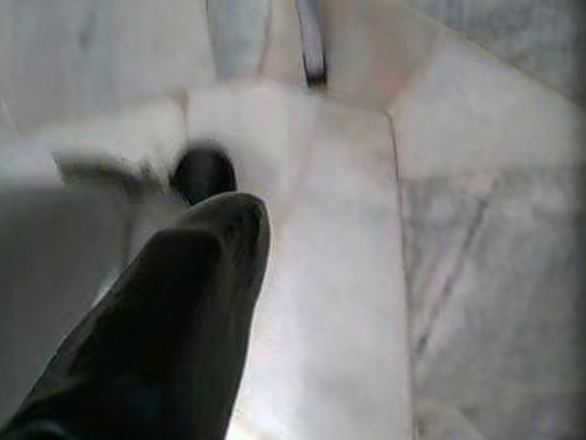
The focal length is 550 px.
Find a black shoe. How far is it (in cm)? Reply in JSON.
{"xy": [204, 176], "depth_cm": 60.3}
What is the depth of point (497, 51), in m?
0.629
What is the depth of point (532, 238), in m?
0.669
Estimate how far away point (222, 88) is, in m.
0.610
